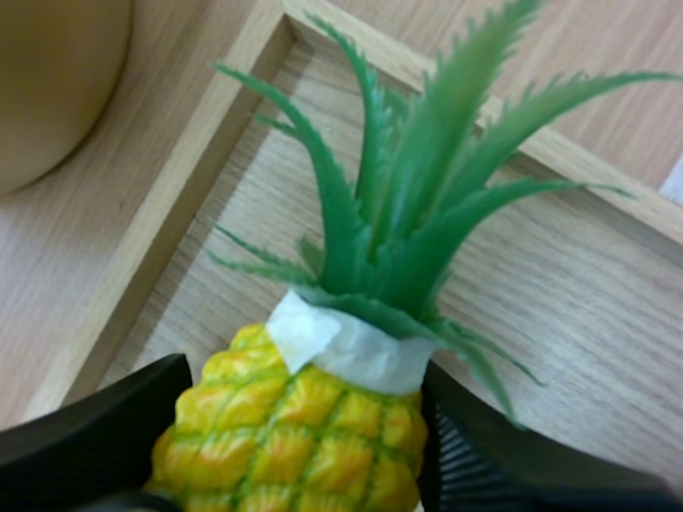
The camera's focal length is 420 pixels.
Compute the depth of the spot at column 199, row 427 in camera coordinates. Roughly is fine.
It's 8 centimeters away.
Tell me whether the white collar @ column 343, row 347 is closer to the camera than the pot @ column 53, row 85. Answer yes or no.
Yes
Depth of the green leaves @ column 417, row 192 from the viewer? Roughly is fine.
That's 7 centimeters.
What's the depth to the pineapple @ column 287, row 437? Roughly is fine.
Approximately 7 centimeters.
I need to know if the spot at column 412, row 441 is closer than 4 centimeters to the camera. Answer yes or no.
No
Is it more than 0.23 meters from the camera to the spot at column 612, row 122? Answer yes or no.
No
